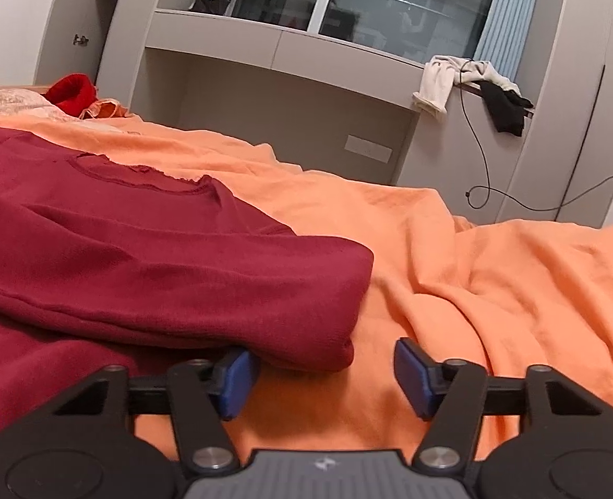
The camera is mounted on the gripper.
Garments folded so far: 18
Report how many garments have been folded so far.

18 garments

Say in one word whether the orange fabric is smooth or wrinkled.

Wrinkled

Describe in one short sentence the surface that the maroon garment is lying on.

The maroon garment is lying on a surface covered with orange fabric.

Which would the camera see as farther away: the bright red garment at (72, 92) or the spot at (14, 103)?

bright red garment

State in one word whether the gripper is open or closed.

Open

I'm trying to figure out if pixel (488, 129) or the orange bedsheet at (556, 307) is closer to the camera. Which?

orange bedsheet at (556, 307)

